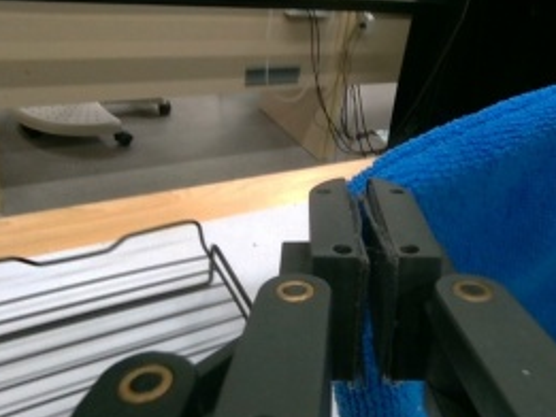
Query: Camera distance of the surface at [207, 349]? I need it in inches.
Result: 13.6 in.
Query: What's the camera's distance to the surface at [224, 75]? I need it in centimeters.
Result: 149.2 cm.
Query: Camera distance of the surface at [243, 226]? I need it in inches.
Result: 18.8 in.
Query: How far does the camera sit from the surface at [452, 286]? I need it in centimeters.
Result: 7.1 cm.
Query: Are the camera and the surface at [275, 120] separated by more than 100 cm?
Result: Yes.
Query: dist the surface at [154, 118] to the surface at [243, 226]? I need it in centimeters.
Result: 167.4 cm.
